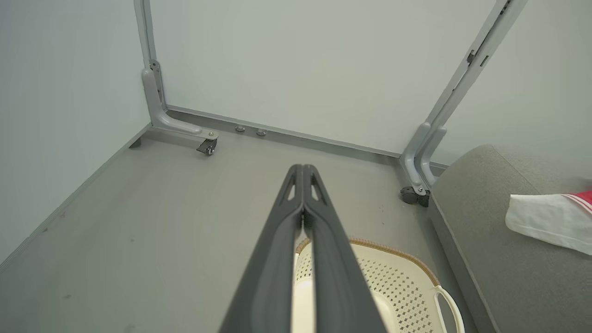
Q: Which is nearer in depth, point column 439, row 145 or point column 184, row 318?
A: point column 184, row 318
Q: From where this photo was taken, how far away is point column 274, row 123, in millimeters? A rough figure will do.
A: approximately 858 mm
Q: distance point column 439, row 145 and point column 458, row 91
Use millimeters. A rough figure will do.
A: approximately 224 mm
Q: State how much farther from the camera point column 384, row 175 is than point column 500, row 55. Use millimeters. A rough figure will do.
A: approximately 238 mm
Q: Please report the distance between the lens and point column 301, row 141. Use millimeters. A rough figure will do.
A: approximately 966 mm
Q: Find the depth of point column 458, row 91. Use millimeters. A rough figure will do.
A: approximately 753 mm
